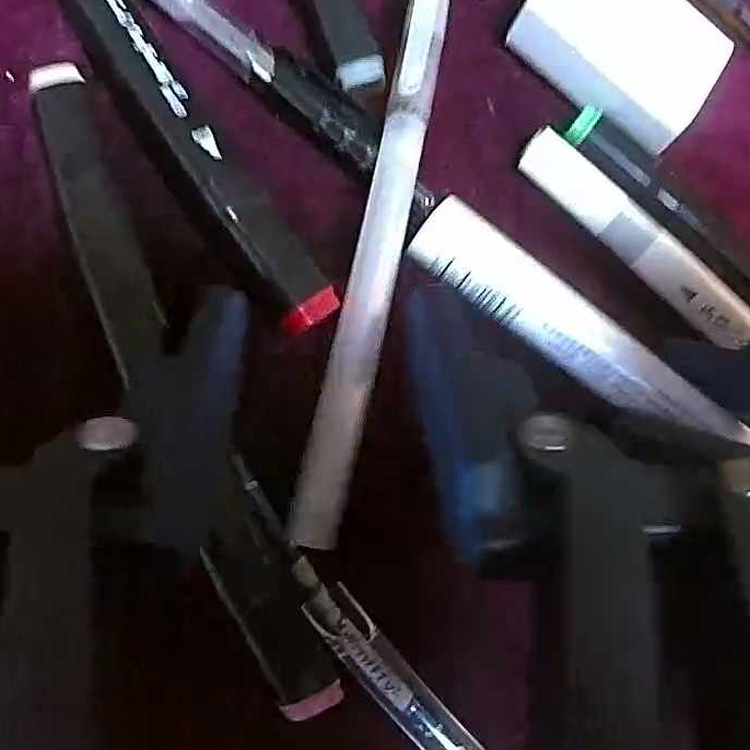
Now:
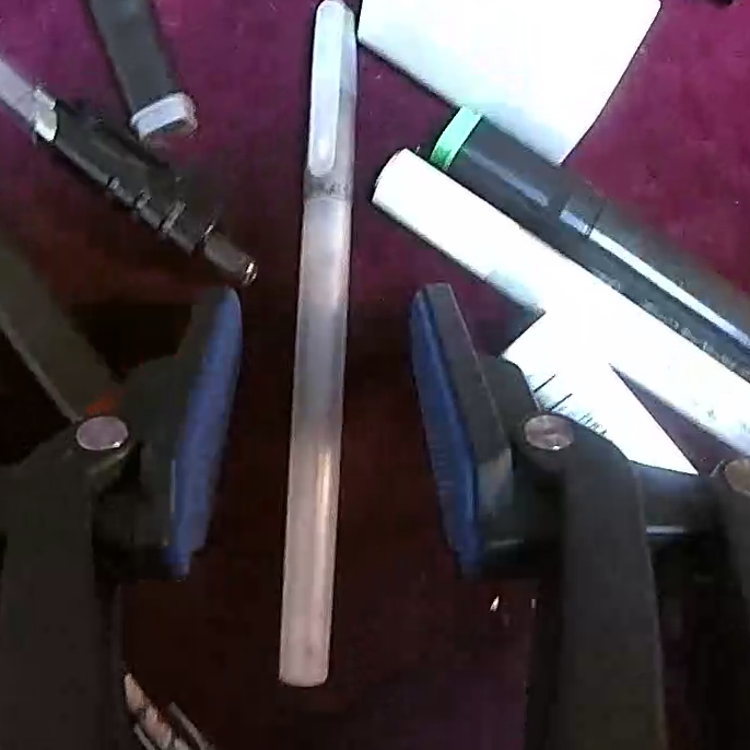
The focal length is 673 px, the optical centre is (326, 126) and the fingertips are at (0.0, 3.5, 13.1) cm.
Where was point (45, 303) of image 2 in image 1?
[268, 210]
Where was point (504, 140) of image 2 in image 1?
[619, 133]
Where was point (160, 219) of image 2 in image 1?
[360, 155]
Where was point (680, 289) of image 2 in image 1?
[740, 264]
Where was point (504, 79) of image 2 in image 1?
[621, 88]
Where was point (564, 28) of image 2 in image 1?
[667, 58]
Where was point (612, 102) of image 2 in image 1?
[684, 124]
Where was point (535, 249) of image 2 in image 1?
[639, 217]
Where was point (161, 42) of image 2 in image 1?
[363, 14]
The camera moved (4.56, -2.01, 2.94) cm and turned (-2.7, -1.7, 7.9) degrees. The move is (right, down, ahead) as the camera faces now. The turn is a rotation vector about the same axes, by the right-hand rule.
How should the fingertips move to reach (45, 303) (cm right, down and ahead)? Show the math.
Match in image 1: (268, 210)
Lens distortion: too large to triangulate
Depth ≈ 11.2 cm
Right of the camera ≈ -5.1 cm
Down from the camera ≈ 3.2 cm
Offset = (right, down, depth) − fingertips = (-5.1, 3.2, 11.2) − (0.0, 3.5, 13.1) = (-5.1, -0.3, -1.9) cm
Between the fingers? no
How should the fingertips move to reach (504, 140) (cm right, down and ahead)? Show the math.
Match in image 1: (619, 133)
Lens distortion: too large to triangulate
Depth ≈ 13.7 cm
Right of the camera = (x − centre x) × depth ÷ focal length = (504 − 326) × 13.7 ÷ 673 = 3.6 cm
Down from the camera = (y − centre y) × depth ÷ focal length = (140 − 126) × 13.7 ÷ 673 = 0.3 cm
Offset = (right, down, depth) − fingertips = (3.6, 0.3, 13.7) − (0.0, 3.5, 13.1) = (3.6, -3.2, 0.6) cm
Between the fingers? no
